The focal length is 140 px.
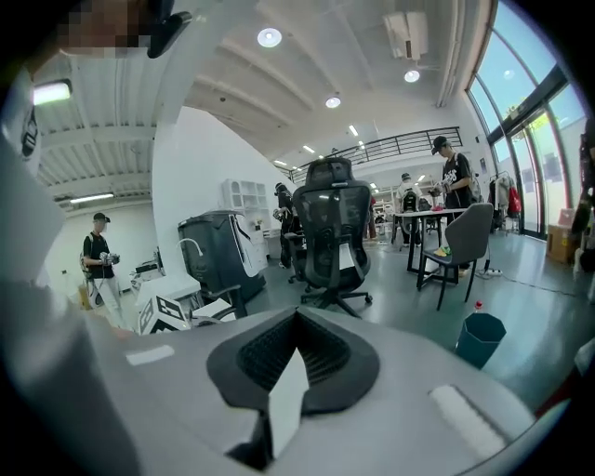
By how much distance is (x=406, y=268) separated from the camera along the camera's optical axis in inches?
64.81

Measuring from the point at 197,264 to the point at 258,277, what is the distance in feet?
2.318

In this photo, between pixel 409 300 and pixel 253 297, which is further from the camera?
pixel 253 297

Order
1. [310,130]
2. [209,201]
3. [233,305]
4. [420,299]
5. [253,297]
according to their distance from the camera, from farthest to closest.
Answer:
[310,130] → [209,201] → [253,297] → [420,299] → [233,305]

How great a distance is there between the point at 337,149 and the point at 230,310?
6.664 metres

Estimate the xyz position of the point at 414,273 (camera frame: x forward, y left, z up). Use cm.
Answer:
(143.5, -145.3, -44.6)

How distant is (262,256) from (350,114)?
19.908 feet

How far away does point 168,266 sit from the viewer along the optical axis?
1.188 m

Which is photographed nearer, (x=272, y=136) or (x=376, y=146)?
(x=376, y=146)

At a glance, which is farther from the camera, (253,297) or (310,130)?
(310,130)

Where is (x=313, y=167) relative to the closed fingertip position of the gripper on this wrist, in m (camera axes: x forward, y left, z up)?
(0.657, -0.099, 0.463)

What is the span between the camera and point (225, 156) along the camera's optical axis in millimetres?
2402

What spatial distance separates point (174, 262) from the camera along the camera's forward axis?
4.079 ft

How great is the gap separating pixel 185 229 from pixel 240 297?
1.355 m

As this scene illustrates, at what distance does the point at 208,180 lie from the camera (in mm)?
2011

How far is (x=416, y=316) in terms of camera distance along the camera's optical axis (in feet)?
2.639

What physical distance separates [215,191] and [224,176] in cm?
45.6

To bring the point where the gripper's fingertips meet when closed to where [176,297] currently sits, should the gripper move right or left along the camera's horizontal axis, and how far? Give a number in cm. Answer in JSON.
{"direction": "left", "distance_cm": 77.7}

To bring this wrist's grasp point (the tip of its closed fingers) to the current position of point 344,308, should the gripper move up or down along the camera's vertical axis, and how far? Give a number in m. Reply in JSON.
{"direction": "down", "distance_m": 0.487}

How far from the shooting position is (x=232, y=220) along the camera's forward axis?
1.396 metres

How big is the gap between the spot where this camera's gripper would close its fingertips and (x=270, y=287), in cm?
180.4

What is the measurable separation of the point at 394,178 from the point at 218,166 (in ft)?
18.729

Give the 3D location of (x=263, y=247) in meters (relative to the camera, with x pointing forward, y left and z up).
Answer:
(2.739, 0.684, -0.192)

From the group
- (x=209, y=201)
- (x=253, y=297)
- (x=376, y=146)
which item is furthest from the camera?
(x=376, y=146)

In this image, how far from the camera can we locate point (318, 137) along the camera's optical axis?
198.59 inches

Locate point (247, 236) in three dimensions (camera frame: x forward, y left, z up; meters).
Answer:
(1.615, 0.597, 0.018)

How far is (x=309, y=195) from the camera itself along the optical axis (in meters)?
0.766
